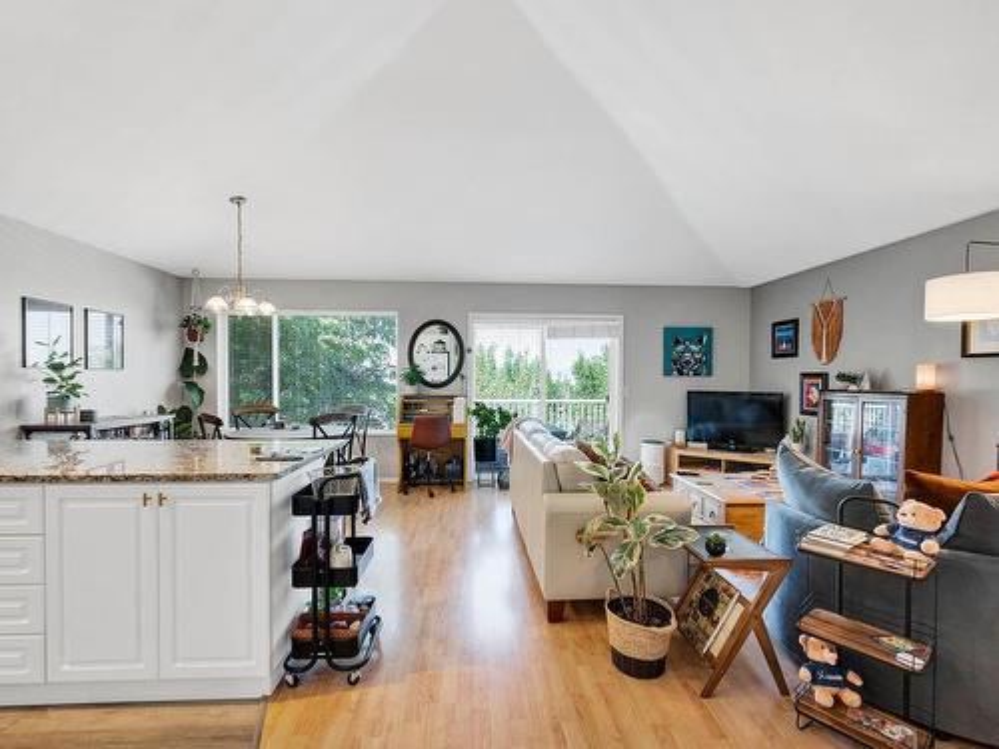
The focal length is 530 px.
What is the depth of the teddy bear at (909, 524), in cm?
185.6
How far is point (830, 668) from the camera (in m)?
2.014
